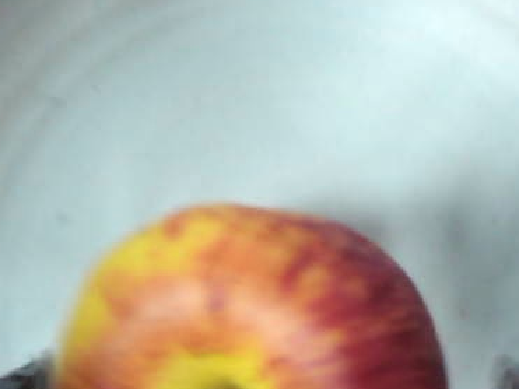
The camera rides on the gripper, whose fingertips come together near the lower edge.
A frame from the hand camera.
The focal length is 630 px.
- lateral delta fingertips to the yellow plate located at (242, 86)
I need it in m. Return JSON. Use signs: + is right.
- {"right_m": -0.010}
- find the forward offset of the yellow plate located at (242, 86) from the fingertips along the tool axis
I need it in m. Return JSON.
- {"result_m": 0.059}
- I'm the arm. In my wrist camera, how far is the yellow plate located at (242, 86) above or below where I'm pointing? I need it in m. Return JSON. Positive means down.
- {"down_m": -0.053}
